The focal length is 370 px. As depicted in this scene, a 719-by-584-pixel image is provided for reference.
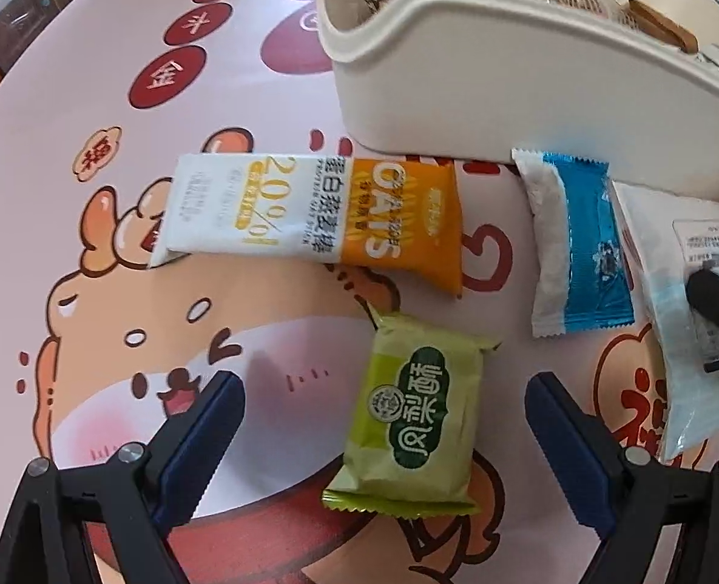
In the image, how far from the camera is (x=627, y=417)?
0.12 meters

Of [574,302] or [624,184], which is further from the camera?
[624,184]

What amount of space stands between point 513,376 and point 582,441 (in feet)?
0.18

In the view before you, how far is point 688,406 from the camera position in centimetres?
10.1

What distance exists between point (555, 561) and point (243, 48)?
30.8 centimetres

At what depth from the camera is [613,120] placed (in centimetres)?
10.9

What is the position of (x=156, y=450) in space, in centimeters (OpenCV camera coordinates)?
(-4.8, 3.7, 7.2)

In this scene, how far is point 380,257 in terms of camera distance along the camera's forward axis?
121mm

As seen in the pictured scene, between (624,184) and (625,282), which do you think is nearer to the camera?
(625,282)

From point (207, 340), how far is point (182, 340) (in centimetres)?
1.1

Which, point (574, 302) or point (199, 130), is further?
point (199, 130)

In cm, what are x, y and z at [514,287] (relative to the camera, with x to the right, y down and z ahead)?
(6.0, -0.1, 13.7)

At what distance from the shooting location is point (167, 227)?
0.427ft

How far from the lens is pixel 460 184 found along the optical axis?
0.499 feet

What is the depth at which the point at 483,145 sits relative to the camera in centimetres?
14.0

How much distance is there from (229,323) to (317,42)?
0.17 m

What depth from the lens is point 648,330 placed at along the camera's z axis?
0.423ft

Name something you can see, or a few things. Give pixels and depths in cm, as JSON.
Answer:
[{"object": "blue-white packet", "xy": [576, 245], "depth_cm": 11.9}, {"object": "green pastry packet", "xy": [414, 421], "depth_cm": 10.7}, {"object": "white bin", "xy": [443, 94], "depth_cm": 11.4}, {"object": "table", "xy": [79, 119], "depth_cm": 17.8}, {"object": "orange-white oat bar", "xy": [317, 219], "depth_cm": 12.7}, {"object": "large pale blue packet", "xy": [680, 302], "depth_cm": 11.5}]
